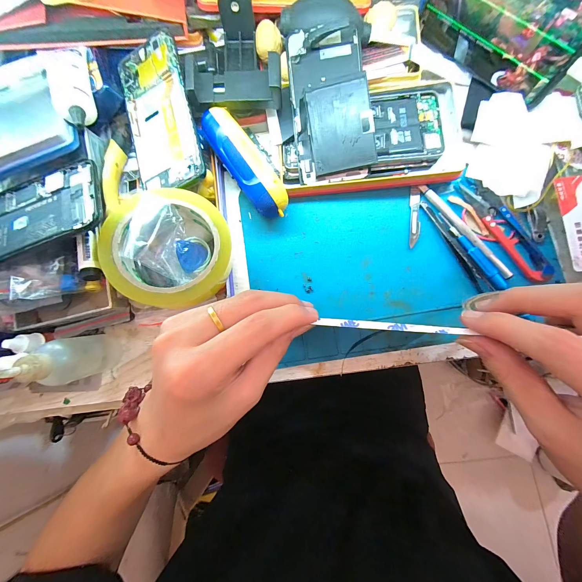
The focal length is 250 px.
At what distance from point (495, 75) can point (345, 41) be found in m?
0.151

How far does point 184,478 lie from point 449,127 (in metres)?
1.118

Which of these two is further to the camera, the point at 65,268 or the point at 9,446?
the point at 9,446

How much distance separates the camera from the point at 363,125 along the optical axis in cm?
24.1

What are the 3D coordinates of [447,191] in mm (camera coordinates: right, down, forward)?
(161, -103, 262)

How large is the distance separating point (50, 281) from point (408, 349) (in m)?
0.321

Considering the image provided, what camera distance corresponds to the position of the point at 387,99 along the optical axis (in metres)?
0.261

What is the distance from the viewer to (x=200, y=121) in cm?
24.3

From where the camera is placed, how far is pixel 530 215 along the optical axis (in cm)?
24.6

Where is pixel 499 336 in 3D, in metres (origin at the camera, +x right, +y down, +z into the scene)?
(0.120, 0.026, 0.146)

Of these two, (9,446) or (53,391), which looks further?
(9,446)

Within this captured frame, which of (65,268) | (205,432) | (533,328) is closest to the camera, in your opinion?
(533,328)

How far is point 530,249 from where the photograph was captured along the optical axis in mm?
241

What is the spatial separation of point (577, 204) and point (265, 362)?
0.297 metres

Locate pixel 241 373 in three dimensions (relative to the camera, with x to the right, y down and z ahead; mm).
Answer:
(-32, 54, 166)

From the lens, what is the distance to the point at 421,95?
261 mm

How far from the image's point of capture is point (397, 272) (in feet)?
0.831

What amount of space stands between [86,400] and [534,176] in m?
0.490

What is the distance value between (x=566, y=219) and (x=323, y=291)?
0.218m

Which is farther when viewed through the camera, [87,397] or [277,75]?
[87,397]

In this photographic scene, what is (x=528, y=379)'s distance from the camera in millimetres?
147

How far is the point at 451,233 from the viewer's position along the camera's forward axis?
24.9cm

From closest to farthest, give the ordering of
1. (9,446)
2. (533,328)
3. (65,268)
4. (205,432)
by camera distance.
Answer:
(533,328), (205,432), (65,268), (9,446)
